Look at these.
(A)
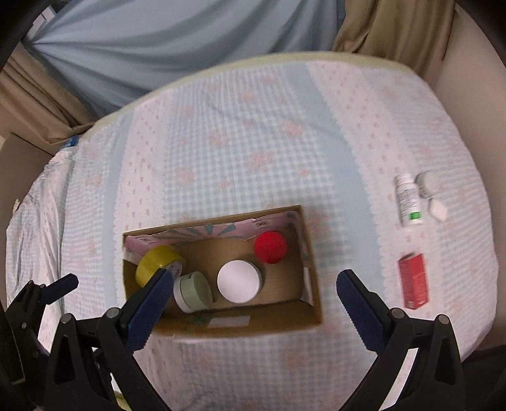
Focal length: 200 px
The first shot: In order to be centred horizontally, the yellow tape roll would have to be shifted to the right.
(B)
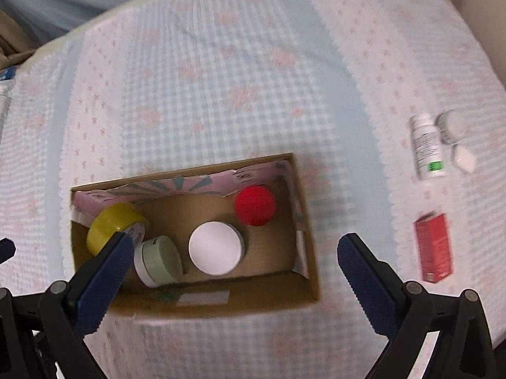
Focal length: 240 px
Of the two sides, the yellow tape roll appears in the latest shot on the left.
